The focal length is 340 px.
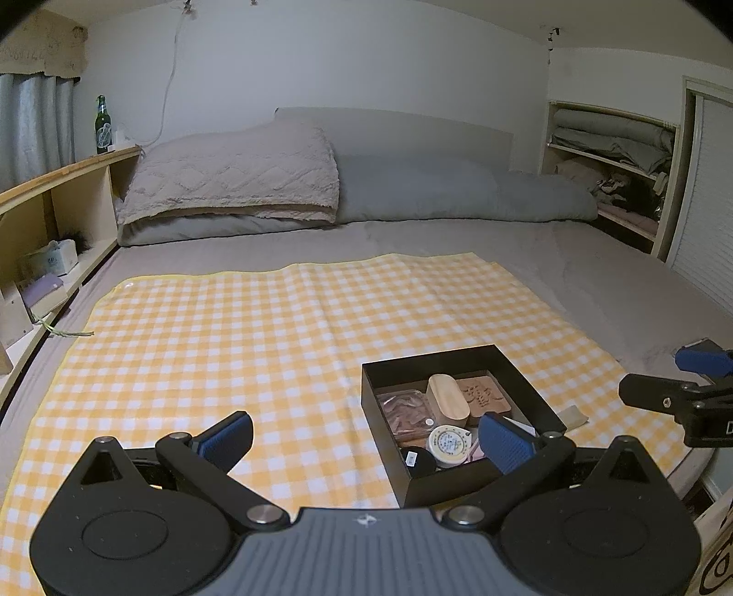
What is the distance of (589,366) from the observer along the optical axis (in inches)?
20.91

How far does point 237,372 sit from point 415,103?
1379mm

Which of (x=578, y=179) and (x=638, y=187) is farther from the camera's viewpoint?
(x=578, y=179)

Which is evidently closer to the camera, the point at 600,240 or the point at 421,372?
the point at 421,372

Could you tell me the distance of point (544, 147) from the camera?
59.52 inches

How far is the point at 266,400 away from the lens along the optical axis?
1.488 ft

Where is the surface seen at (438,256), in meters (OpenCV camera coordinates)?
(0.205, -0.214, 0.921)

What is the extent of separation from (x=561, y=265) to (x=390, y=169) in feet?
2.322

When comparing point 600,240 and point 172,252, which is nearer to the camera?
point 172,252

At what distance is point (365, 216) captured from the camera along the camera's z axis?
1.133 m

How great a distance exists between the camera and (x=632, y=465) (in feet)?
0.226

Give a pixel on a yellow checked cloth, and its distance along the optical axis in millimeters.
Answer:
(229, 330), 585 millimeters

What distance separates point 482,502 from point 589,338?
27.38 inches

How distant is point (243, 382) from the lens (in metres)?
0.479

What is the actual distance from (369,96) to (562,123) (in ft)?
3.480

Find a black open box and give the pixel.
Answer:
[374, 390]

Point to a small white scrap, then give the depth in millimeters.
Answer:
[575, 416], 420 millimeters

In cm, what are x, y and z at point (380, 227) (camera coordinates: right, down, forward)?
(5.3, -35.7, 111.6)

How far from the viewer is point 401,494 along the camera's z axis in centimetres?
31.3

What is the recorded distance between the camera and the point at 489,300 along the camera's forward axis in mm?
725
